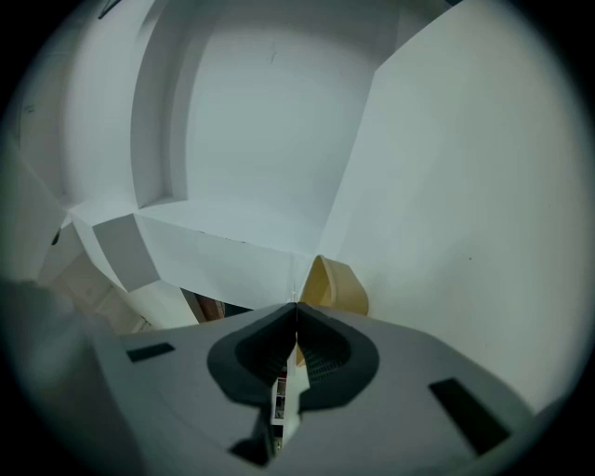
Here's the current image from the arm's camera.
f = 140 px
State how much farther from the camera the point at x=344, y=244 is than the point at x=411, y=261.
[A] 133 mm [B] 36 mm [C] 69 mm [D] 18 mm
A
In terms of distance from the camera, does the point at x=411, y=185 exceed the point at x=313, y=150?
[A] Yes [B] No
B
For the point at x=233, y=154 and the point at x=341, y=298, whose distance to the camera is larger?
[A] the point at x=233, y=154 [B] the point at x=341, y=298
A
